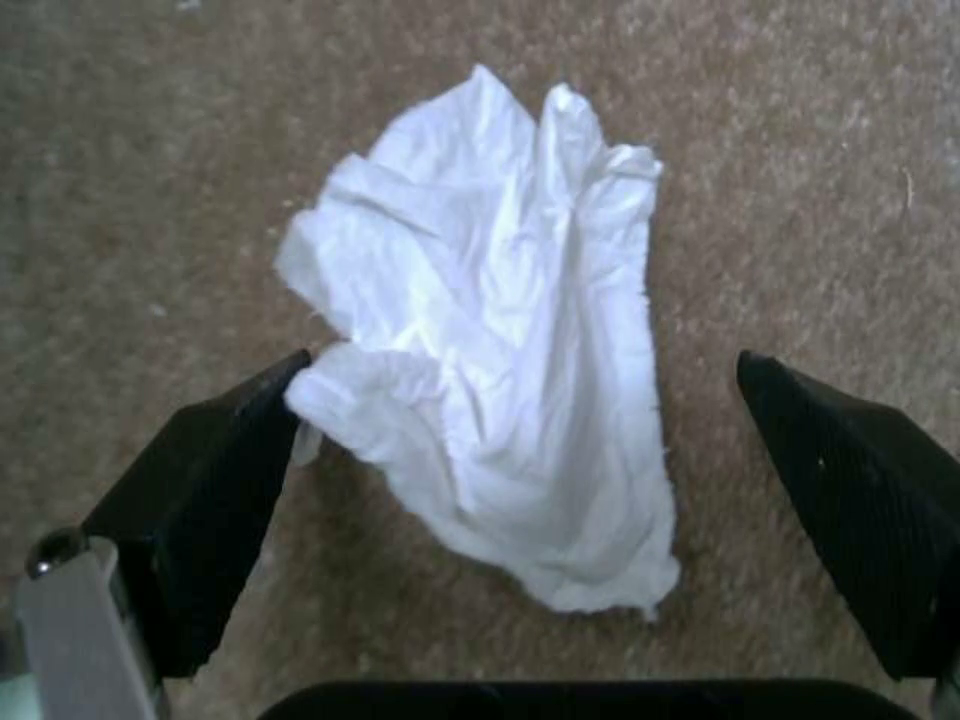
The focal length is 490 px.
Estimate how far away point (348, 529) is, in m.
0.113
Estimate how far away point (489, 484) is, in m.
0.100
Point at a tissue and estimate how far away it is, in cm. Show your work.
Position in the image: (500, 340)
Edge pixels: (328, 352), (652, 337)
Apparent span = sqrt((652 - 328)**2 + (352 - 337)**2) = 324 px
True span ~ 7.3 cm
Depth = focal length * true span / apparent span = 490 * 7.3 / 324 = 11.0 cm
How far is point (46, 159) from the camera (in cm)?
12.0
